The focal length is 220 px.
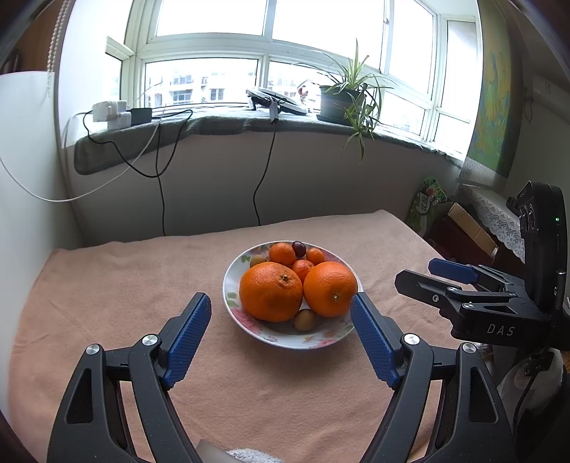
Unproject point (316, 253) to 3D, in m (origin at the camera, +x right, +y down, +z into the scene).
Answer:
(0.050, 0.023, 0.307)

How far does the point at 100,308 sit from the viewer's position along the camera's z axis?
0.709ft

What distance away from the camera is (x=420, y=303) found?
282mm

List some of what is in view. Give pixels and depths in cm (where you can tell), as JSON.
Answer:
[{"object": "white panel", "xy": [21, 178]}, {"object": "small brown fruit", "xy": [305, 320], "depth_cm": 22.9}, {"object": "flowered white plate", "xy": [285, 343], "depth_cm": 20.1}]

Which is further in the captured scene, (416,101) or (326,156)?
(416,101)

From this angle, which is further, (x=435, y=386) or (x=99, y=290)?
(x=99, y=290)

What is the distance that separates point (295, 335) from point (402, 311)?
166 mm

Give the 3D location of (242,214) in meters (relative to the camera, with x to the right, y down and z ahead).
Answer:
(-0.096, -0.057, 0.543)

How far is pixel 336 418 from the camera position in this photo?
0.153m

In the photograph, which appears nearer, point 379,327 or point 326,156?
point 379,327

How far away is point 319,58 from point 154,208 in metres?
1.248

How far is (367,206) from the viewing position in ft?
2.332

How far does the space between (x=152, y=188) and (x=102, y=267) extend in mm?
217

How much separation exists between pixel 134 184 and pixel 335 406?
531mm

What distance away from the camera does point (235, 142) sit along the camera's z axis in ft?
1.452

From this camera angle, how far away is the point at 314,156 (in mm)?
533

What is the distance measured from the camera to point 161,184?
424 mm

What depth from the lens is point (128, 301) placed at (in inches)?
9.40
